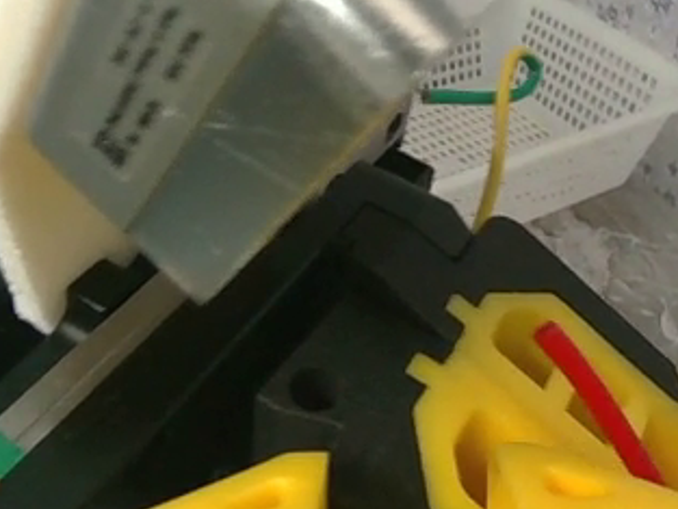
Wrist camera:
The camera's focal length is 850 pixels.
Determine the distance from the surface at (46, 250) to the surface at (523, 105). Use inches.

29.5 inches

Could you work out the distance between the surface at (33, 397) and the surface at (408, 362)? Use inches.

1.7 inches

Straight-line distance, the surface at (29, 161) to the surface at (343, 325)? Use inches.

1.7 inches

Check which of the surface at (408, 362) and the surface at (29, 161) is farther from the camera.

the surface at (408, 362)

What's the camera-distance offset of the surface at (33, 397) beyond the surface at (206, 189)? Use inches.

1.2 inches

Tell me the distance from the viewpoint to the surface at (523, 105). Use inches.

31.6 inches

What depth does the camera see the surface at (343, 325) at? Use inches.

4.3 inches

